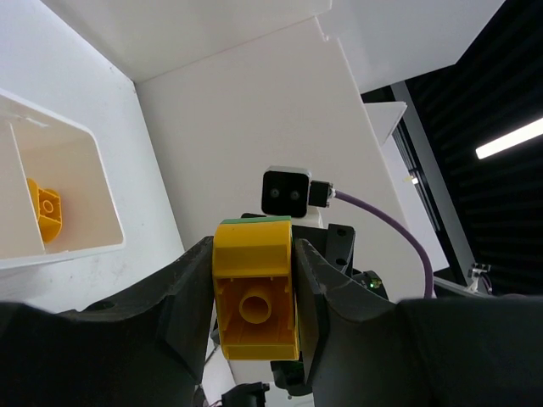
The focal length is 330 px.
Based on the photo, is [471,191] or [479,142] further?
[471,191]

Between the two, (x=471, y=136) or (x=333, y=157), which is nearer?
(x=333, y=157)

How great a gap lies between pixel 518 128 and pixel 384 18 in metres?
1.992

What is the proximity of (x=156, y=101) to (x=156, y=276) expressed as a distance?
2.919ft

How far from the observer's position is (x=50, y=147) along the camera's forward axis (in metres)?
0.360

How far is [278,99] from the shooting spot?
0.855 meters

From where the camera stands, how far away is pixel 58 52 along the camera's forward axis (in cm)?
54.1

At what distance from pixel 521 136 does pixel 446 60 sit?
131.3 centimetres

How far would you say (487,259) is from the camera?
10.607 feet

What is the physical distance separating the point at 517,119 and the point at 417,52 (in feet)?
5.373

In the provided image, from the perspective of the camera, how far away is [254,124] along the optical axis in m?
0.856

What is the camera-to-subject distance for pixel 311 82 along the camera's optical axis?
0.850m

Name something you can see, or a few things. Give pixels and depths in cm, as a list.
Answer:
- yellow brick [254,298]: 13.9 cm

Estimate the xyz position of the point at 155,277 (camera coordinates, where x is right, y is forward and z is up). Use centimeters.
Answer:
(-3.4, 9.7, -2.0)

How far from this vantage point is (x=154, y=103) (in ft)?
2.904

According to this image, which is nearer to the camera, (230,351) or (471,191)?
(230,351)

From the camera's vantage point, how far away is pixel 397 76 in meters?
1.423

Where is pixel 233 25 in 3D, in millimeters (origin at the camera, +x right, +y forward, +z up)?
(-95, 791, 438)
